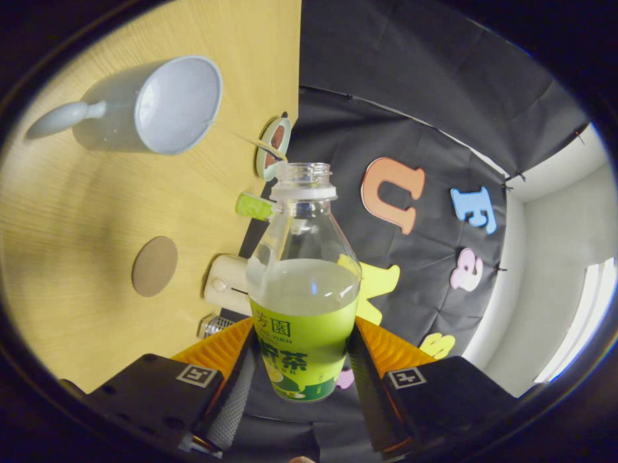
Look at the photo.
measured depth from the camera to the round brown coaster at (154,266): 300 mm
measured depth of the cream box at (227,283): 548 mm
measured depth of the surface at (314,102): 742 mm
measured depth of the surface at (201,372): 62 mm
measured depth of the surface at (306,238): 100 mm
